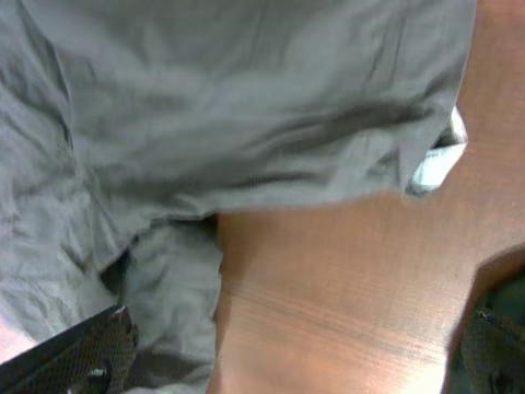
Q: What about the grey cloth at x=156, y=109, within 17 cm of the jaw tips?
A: Nope
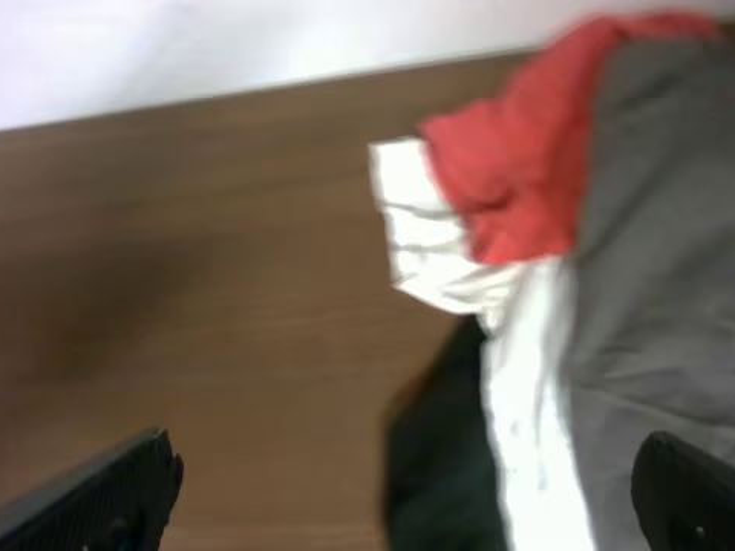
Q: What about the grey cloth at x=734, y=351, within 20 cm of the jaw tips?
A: Nope
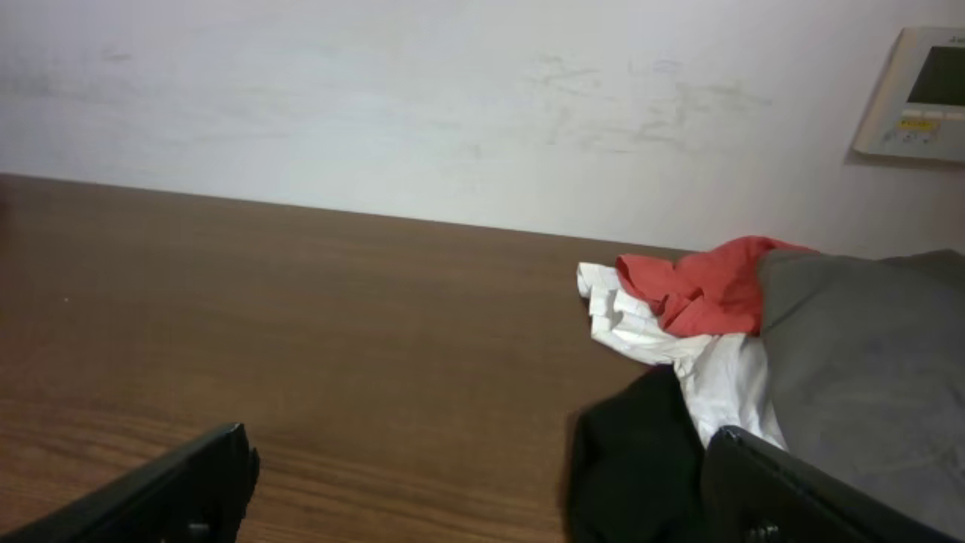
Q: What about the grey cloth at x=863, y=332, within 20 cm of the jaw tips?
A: Nope
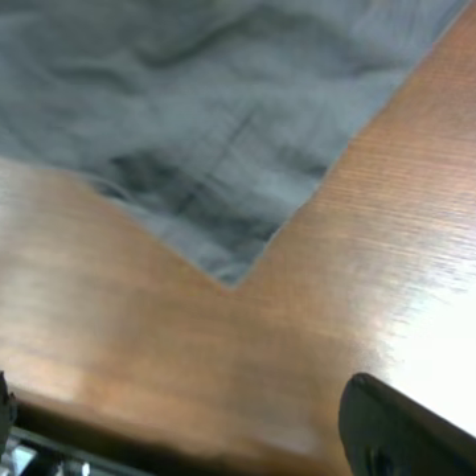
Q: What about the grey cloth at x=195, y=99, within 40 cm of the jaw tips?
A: Yep
